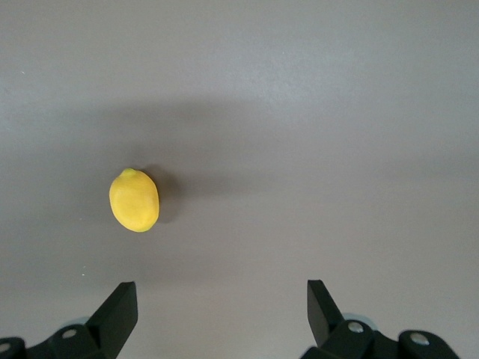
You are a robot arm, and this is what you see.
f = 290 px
What advance is still needed to bring the fingertips level with the lemon in millimeters? A rough figure will do. Number only. 216
Which way, up or down in the wrist camera picture, should the jaws move so they point straight at the lemon? up
The lemon - right of the hand or not? no
